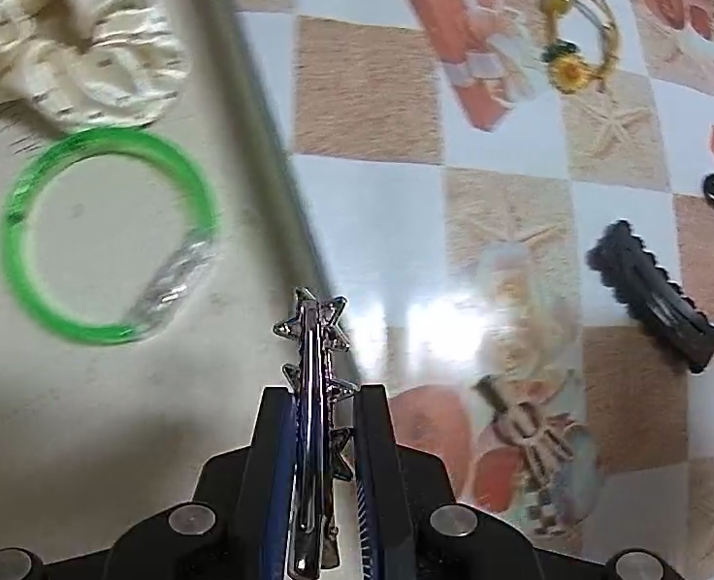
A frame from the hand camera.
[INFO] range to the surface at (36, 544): 7in
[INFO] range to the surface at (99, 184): 8in
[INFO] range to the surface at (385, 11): 10in
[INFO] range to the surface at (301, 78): 9in
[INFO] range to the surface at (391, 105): 10in
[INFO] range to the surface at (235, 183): 9in
